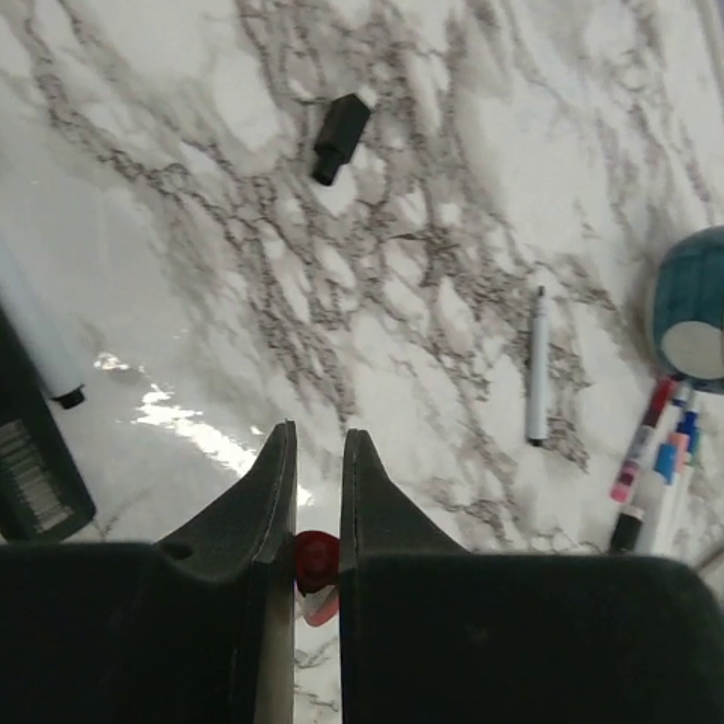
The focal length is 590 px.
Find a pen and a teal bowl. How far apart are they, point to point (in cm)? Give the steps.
Pen: pixel (539, 320), depth ≈ 31.9 cm
Teal bowl: pixel (714, 317), depth ≈ 34.7 cm
Difference across the image ≈ 11.3 cm
Depth difference = 34.7 - 31.9 = 2.8 cm
Total distance = √(difference across the image² + depth difference²) = √(11.3² + 2.8²) = 11.6 cm
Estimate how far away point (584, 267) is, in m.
0.354
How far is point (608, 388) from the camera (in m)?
0.388
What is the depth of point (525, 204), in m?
0.311
